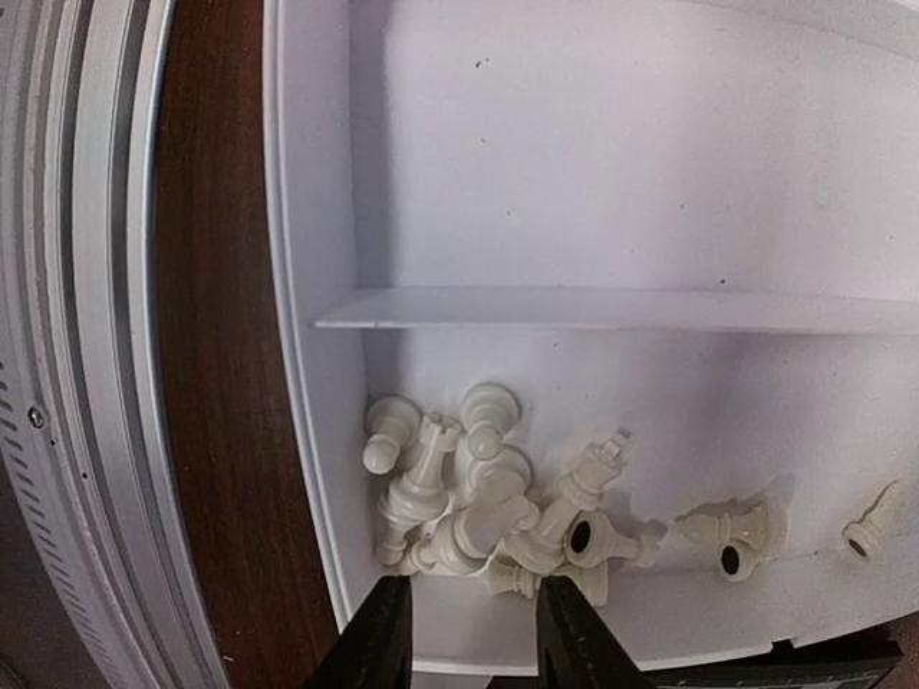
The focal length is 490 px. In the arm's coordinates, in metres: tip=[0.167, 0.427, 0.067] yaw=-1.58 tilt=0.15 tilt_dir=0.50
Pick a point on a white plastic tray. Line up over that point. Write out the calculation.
White plastic tray: pixel (636, 214)
Where the gripper would land: (484, 499)
Error right in the image ≈ 0.038 m
Error up in the image ≈ 0.075 m
Image right, in the arm's axes = (cos(yaw), sin(yaw)) = (cos(-1.58), sin(-1.58)) = (-0.009, -1.000)
Image up, in the arm's axes = (-sin(yaw), cos(yaw)) = (1.000, -0.009)
Move = error right * image right + error up * image up = 0.038 * (-0.009, -1.000) + 0.075 * (1.000, -0.009) = (0.075, -0.039) m
Target = tip + move = (0.167, 0.427) + (0.075, -0.039) = (0.242, 0.388) m
Distance to move = sqrt(0.075^2 + (-0.039)^2) = 0.085 m
Already lined up (within 0.02 m)? 0.085 >= 0.02, so no
